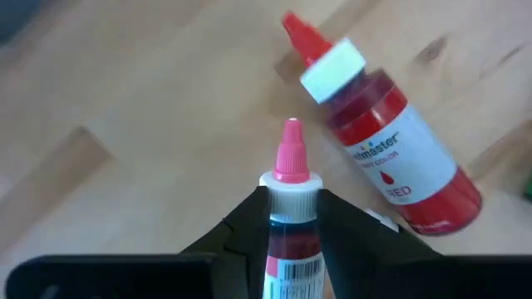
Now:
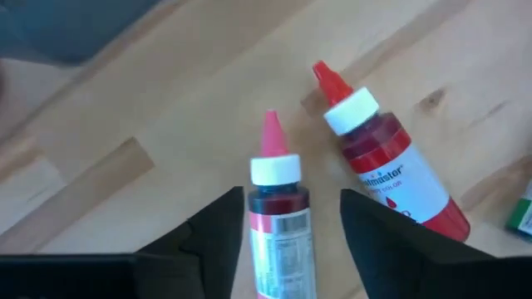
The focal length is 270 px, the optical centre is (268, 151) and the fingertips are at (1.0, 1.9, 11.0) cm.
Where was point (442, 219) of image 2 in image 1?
[449, 192]
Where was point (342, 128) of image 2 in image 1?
[323, 93]
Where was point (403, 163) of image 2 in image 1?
[399, 129]
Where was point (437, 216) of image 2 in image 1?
[443, 189]
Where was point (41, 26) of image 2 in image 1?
out of view
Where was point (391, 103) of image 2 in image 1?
[381, 57]
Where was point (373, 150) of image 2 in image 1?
[361, 117]
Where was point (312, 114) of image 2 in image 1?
[288, 80]
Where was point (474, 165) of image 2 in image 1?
[484, 126]
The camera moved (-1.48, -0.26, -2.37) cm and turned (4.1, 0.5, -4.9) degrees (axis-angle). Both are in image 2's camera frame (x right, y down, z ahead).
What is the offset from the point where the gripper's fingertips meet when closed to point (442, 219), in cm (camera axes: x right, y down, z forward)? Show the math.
In image 1: (449, 192)
Lens distortion: small
Without the rotation = (449, 192) rotated by (-4.1, -0.5, 4.9) degrees = (443, 227)
Parallax in y = 227 - 219 = 8 px, too small to triangulate
Estimated depth ≈ 13.6 cm
Right of the camera ≈ 8.9 cm
Down from the camera ≈ 3.5 cm
From the fingertips = (right, down, depth) - fingertips = (8.9, 3.5, 13.6) - (1.0, 1.9, 11.0) = (7.9, 1.6, 2.6) cm
Between the fingers? no
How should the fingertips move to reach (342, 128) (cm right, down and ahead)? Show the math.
In image 1: (323, 93)
Lens distortion: small
Without the rotation = (323, 93) rotated by (-4.1, -0.5, 4.9) degrees = (324, 118)
Parallax in x = 324 - 342 = -18 px
Pixels from centre = 324 - 268 = 56 px
Depth = (focal length × move right - pixels from centre × move ahead) / parallax = (270 × (-1.48) - 56 × (-2.37)) / (-18) = (-399.6 - (-132.72)) / (-18) = -266.88 / (-18) = 14.8 cm
Right of the camera = (x - centre x) × depth / focal length = (342 - 268) × 14.8 / 270 = 4.1 cm
Down from the camera = (y - centre y) × depth / focal length = (128 - 151) × 14.8 / 270 = -1.3 cm
From the fingertips = (right, down, depth) - fingertips = (4.1, -1.3, 14.8) - (1.0, 1.9, 11.0) = (3.1, -3.2, 3.8) cm
Between the fingers? no
